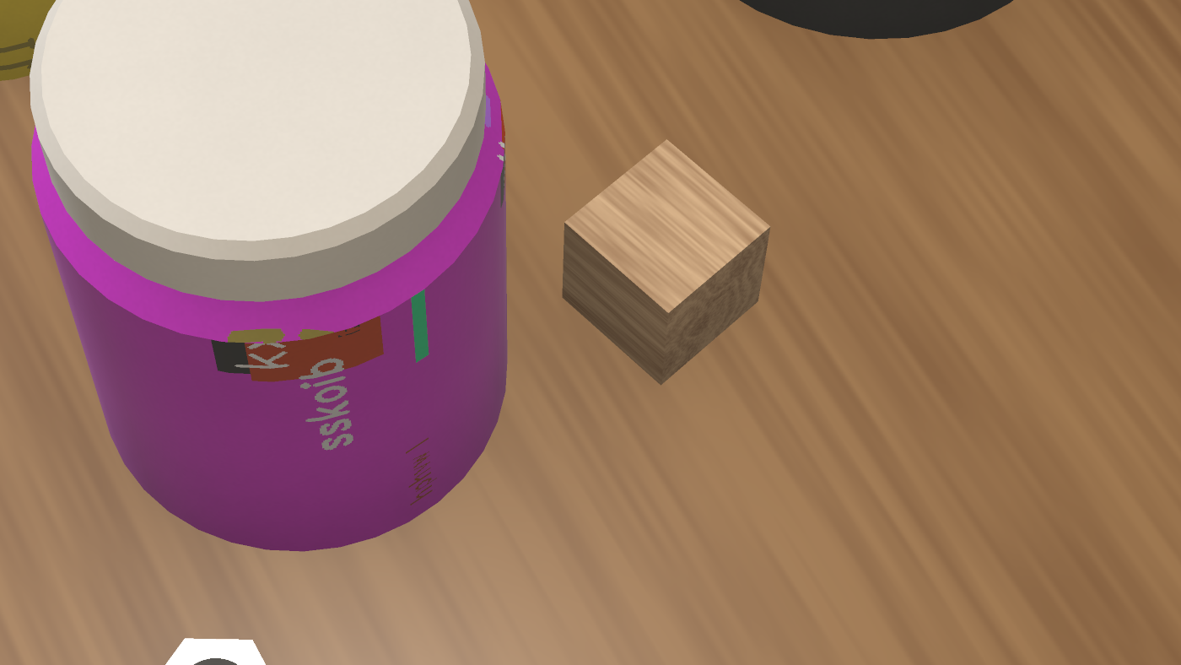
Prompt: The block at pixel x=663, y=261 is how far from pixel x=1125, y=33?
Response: 120mm

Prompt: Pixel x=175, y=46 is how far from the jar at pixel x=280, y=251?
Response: 38mm

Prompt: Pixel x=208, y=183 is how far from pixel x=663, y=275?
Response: 103mm

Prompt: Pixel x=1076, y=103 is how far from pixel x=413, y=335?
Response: 167mm

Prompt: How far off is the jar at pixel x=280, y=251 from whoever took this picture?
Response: 335mm

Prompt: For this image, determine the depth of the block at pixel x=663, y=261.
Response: 418mm

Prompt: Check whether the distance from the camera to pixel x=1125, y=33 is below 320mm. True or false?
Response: false

